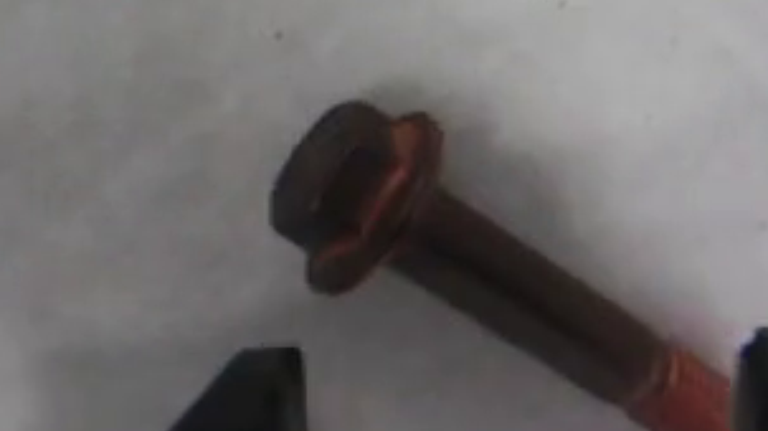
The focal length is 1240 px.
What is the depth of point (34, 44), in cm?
14.0
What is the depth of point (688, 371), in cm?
15.3
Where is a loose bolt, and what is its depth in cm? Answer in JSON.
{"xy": [480, 270], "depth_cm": 14.3}
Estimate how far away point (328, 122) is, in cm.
14.4
